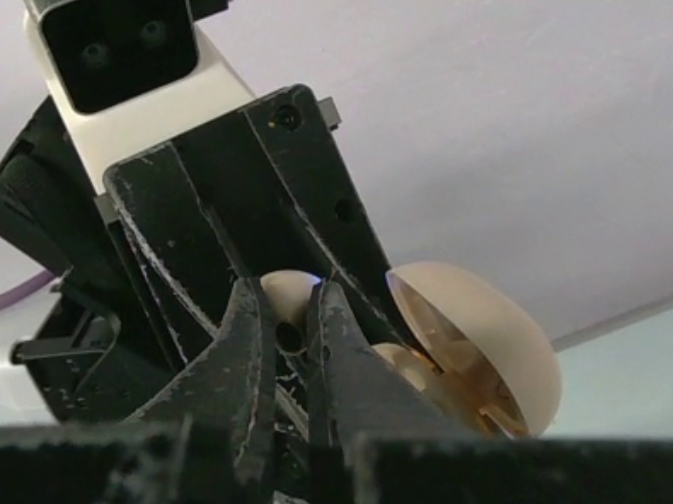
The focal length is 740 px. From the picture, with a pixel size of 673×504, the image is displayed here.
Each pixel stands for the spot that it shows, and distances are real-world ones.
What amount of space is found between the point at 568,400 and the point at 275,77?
0.391 meters

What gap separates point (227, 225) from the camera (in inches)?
7.70

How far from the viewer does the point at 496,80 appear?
64.6cm

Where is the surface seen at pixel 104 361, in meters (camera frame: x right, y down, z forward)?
(-0.101, 0.048, 0.317)

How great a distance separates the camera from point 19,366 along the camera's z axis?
1.086ft

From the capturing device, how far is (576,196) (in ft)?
2.335

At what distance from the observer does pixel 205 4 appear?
0.717 feet

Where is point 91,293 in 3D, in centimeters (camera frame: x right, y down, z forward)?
(-10.6, 1.8, 31.1)

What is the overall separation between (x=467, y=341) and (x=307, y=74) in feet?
1.738

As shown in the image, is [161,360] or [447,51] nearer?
[161,360]

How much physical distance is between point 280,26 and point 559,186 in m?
0.304

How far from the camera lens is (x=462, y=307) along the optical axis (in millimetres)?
139

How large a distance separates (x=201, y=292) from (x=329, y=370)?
0.097 meters

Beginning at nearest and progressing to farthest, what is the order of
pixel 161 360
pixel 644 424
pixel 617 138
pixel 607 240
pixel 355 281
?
pixel 355 281 < pixel 161 360 < pixel 644 424 < pixel 617 138 < pixel 607 240

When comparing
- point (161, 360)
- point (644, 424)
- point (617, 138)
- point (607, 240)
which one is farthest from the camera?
point (607, 240)

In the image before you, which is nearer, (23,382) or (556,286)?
(23,382)

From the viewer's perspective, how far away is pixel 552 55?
0.637 meters

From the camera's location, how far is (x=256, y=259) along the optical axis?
0.194m

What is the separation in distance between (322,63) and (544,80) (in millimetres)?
196

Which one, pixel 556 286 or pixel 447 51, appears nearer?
pixel 447 51

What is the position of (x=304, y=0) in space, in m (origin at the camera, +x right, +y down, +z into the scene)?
(-0.028, -0.210, 0.600)

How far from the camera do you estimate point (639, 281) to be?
2.520 ft

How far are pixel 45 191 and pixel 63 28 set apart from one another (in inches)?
4.40
